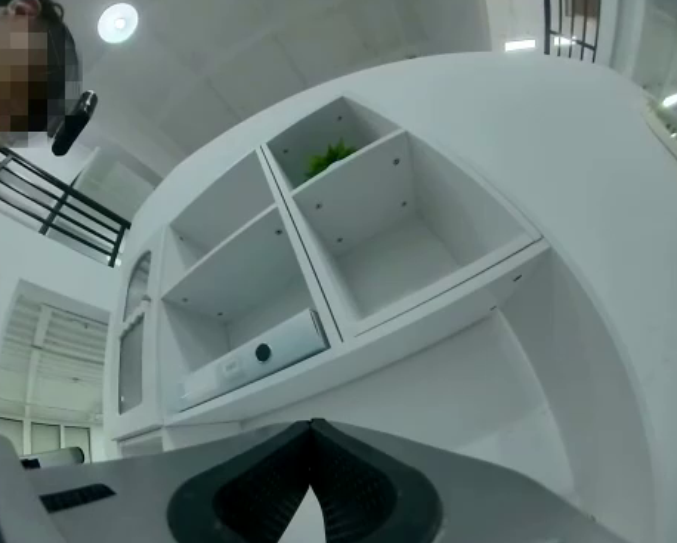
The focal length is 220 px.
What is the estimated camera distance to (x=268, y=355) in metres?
0.274

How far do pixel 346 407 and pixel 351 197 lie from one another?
17.78 inches

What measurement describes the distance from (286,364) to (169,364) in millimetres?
333

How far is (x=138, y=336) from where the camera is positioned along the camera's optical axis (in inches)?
16.82

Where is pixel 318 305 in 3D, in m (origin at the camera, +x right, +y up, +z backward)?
(-0.026, -0.045, -0.294)

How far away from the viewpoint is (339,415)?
0.423 meters

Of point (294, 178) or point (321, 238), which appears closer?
point (321, 238)

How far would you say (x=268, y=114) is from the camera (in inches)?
57.27

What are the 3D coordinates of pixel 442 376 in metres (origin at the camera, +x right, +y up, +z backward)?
(0.213, -0.201, -0.399)

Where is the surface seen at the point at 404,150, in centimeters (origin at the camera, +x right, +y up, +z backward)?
(13.4, 24.5, -43.3)

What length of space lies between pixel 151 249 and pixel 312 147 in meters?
0.601

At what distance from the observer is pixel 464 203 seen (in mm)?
357

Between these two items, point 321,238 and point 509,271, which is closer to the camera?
point 509,271

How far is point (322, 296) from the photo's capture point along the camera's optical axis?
29.8 centimetres

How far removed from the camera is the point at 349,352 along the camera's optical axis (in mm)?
254

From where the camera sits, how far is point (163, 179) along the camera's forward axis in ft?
9.120

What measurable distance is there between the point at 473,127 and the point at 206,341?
3.507 feet

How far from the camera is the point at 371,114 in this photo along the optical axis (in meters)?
0.494

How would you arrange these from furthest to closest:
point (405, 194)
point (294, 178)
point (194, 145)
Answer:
point (194, 145) > point (294, 178) > point (405, 194)

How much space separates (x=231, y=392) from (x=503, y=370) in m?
0.493

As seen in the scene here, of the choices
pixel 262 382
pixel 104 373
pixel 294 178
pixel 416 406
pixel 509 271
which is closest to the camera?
pixel 509 271

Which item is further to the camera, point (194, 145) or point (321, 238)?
point (194, 145)

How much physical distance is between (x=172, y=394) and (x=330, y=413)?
350 mm
